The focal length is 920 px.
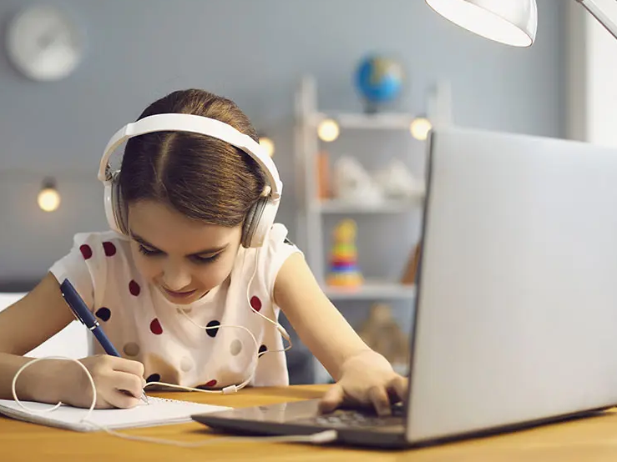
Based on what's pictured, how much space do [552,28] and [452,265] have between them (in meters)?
3.79

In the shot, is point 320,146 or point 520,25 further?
point 320,146

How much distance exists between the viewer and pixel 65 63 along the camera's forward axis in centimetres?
391

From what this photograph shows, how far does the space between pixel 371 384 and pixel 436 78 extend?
11.6 feet

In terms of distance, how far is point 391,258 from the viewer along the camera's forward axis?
13.6ft

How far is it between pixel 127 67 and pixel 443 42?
142cm

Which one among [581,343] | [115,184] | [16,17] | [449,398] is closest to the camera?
[449,398]

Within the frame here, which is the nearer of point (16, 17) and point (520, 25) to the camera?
point (520, 25)

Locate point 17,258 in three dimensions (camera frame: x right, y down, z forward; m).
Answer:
(-1.21, 0.12, 3.86)

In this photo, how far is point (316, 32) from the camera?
4.11m

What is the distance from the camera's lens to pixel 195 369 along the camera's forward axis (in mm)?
1318

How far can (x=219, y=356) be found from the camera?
4.36 ft

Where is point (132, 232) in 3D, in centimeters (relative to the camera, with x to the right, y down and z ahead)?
(-22, 0, 115)

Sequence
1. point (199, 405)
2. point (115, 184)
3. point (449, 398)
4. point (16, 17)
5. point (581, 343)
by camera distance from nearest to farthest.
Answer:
point (449, 398), point (581, 343), point (199, 405), point (115, 184), point (16, 17)

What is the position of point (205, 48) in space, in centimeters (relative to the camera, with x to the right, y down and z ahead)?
(-45, -80, 403)

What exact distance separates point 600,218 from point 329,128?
3055 millimetres

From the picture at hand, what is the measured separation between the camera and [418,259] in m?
0.63

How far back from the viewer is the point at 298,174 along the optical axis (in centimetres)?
401

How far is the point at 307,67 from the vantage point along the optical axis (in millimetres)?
4100

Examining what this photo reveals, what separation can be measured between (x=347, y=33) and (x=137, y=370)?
336 cm

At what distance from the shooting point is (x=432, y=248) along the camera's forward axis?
0.63m

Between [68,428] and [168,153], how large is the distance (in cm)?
42

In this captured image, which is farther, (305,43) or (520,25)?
(305,43)
